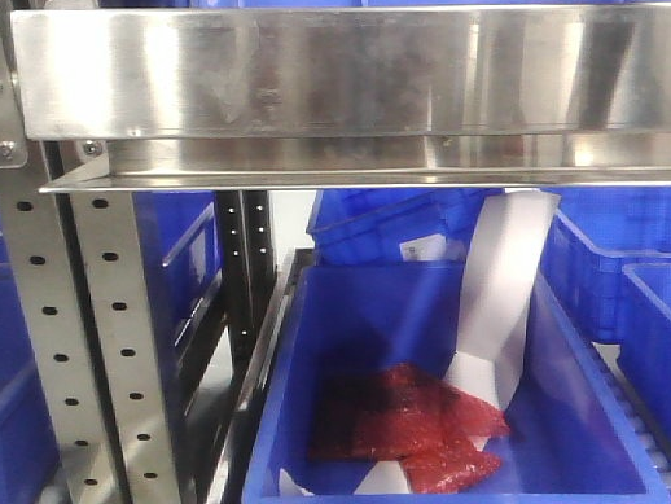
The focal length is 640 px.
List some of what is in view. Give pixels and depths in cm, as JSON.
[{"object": "steel perforated upright post", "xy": [119, 288], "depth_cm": 55.1}]
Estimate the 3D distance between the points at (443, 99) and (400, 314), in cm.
66.9
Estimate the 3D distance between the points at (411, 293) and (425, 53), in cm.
66.5
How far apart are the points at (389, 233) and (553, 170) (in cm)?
60.1
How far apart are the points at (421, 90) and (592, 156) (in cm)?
12.0
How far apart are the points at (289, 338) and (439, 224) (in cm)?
32.1
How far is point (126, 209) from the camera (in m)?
0.521
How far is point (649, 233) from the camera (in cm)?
142.2
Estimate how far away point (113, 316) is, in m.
0.561
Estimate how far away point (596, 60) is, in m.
0.344
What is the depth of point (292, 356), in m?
0.740
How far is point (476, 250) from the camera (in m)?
0.951
